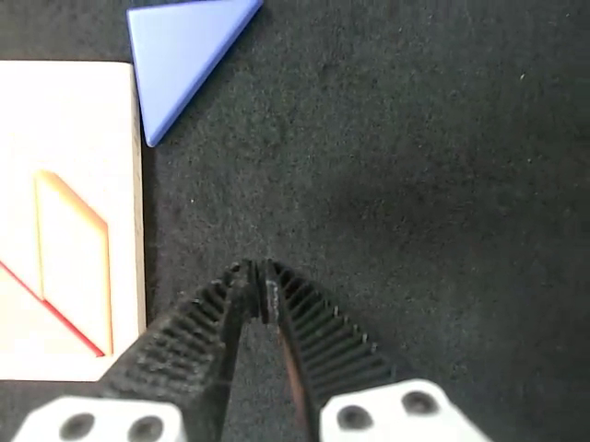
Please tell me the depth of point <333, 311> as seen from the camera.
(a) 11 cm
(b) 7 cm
(a)

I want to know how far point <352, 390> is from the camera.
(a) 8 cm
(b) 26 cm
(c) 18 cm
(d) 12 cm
(a)

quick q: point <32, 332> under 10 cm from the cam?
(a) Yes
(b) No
(b)

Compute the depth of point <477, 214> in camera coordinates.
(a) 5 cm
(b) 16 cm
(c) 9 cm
(b)

